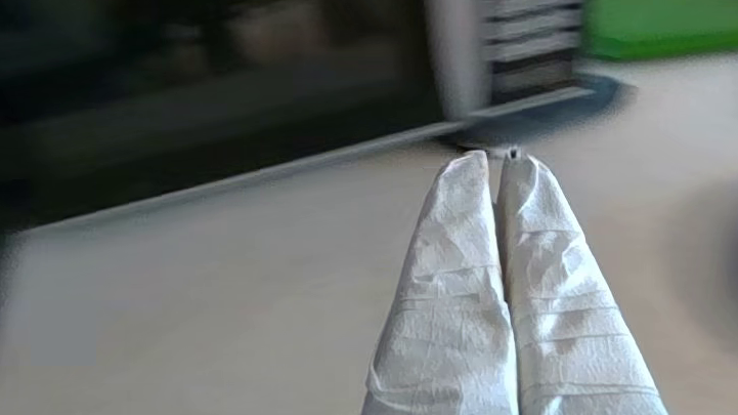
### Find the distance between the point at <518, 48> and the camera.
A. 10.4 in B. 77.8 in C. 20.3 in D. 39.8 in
C. 20.3 in

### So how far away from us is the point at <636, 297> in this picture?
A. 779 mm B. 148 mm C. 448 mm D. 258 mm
C. 448 mm

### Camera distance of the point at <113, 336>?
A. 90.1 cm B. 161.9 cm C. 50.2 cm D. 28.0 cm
C. 50.2 cm

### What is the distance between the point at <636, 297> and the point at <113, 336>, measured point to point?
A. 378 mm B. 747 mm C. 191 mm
A. 378 mm

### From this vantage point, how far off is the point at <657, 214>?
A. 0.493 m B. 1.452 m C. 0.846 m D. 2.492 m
A. 0.493 m

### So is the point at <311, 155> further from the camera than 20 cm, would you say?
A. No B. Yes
B. Yes

